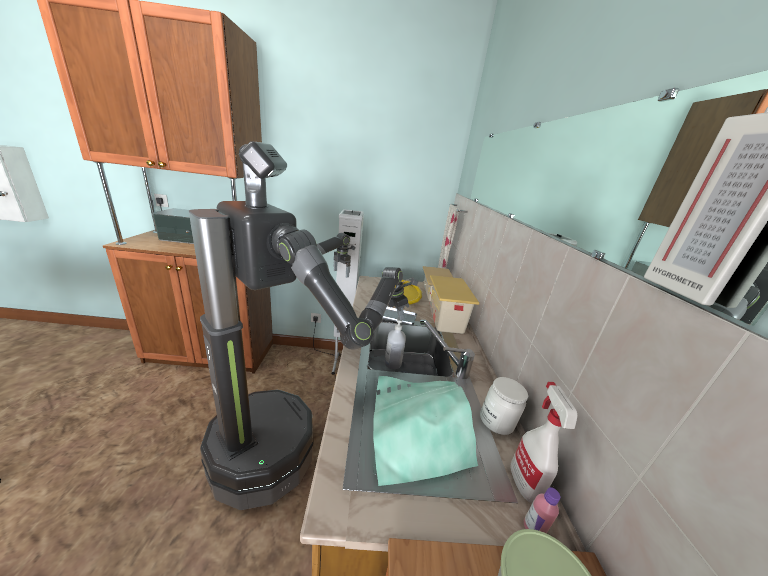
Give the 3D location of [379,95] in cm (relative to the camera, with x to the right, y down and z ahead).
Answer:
(-2.7, -116.8, 173.3)

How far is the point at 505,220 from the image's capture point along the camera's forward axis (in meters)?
1.144

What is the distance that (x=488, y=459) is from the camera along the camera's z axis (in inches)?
30.15

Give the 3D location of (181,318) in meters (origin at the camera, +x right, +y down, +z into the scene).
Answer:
(-1.353, 0.204, 1.909)

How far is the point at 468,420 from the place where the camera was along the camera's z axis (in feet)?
2.503

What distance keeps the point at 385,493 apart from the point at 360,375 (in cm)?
39.2

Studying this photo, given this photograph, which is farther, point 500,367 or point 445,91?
point 445,91

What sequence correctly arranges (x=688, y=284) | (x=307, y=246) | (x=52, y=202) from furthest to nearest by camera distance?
(x=52, y=202) > (x=307, y=246) > (x=688, y=284)

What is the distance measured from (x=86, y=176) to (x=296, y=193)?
141.5 centimetres

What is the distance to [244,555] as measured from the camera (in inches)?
46.57

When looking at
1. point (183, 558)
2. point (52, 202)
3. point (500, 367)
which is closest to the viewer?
point (500, 367)

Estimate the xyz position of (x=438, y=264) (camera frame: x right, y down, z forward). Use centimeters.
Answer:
(37.4, -16.1, 196.1)

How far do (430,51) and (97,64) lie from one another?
1.691 meters

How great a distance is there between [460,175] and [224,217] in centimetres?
152.4

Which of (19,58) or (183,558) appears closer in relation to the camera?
(183,558)

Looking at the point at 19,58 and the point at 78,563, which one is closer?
the point at 78,563

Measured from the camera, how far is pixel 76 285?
2.267 m

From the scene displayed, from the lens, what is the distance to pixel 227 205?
3.327ft

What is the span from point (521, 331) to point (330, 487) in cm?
71.3

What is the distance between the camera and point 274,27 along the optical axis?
63.20 inches

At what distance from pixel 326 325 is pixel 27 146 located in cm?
228.2

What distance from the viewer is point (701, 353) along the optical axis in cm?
42.8

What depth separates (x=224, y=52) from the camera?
1344 millimetres
